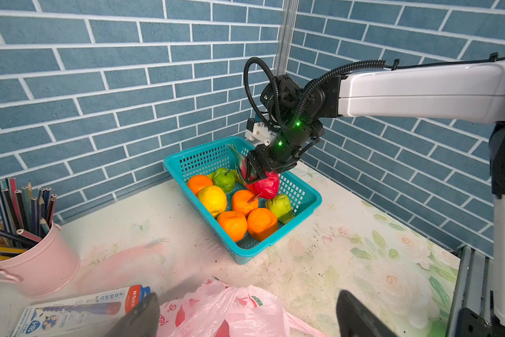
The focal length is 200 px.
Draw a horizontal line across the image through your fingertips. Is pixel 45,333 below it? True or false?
true

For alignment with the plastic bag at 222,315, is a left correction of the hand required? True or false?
true

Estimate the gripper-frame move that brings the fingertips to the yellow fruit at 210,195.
8.3 cm to the left, 16.2 cm down, 37.8 cm forward

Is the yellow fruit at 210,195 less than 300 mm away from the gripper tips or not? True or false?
false

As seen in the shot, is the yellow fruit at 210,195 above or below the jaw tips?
above

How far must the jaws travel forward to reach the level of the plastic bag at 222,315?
roughly 11.0 cm

